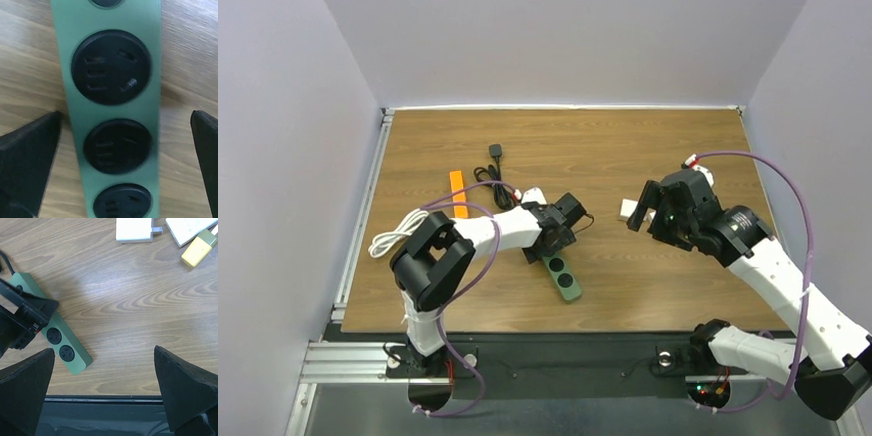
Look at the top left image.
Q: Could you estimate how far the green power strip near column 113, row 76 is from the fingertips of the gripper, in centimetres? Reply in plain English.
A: The straight-line distance between the gripper tips and the green power strip near column 113, row 76 is 4.3 cm.
